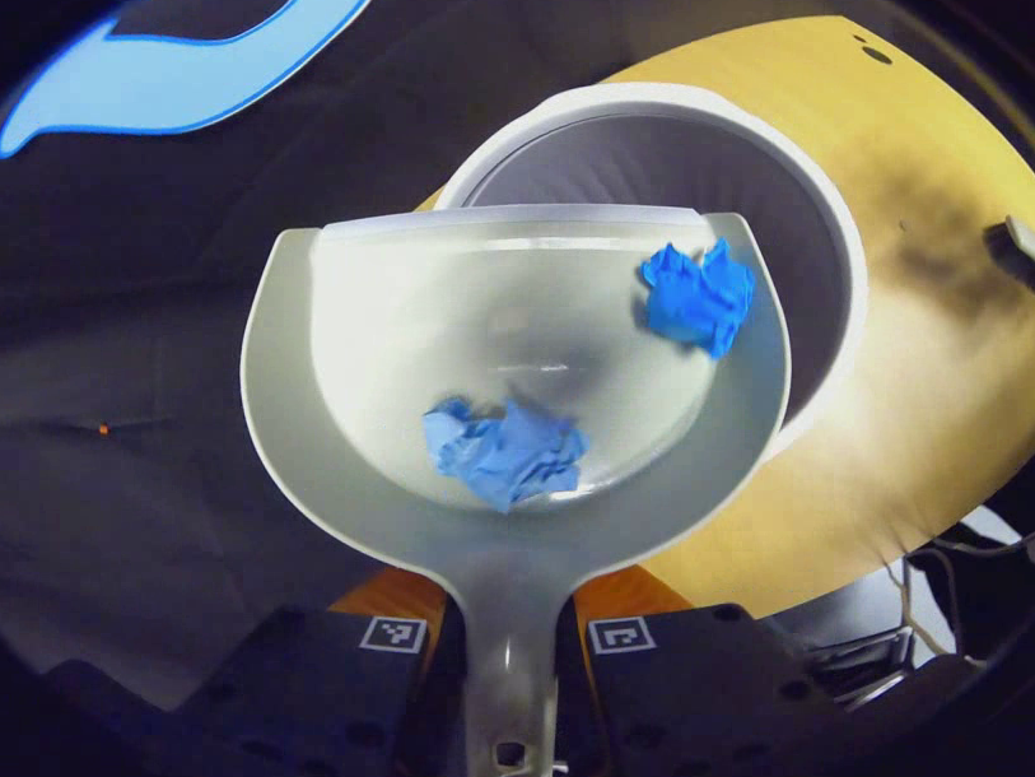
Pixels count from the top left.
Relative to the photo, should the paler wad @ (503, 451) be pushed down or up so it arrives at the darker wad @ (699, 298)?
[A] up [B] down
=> A
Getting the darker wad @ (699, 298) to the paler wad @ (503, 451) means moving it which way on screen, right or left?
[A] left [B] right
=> A
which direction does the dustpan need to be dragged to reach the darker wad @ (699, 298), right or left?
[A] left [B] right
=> B
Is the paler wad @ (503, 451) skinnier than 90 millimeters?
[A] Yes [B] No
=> A
